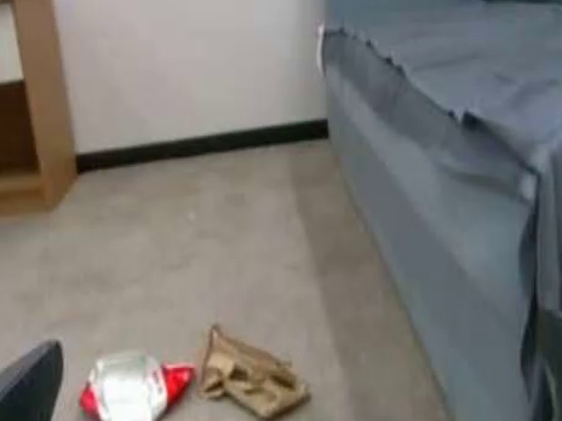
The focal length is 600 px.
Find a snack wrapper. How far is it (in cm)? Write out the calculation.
Position in the image: (127, 393)
Edge pixels: (86, 383), (171, 405)
Span in the image = √((171 − 86)² + (405 − 383)²) = 88 px
True span ≈ 11.7 cm
Distance from the camera = focal length × true span ÷ span in the image = 600 × 11.7 ÷ 88 = 79.8 cm
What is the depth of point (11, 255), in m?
1.397
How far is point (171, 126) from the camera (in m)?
1.911
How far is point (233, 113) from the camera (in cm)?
190.6
